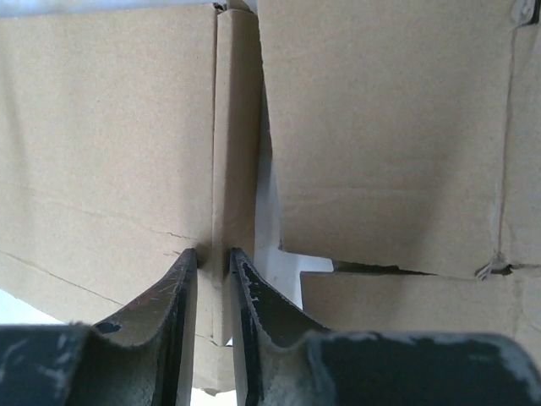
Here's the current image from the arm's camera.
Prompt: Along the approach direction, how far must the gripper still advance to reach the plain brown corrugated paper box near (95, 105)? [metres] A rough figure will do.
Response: That'd be 0.05 metres.

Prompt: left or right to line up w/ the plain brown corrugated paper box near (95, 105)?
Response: The answer is left.

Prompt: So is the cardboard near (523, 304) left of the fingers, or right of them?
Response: Right, judging by the image.

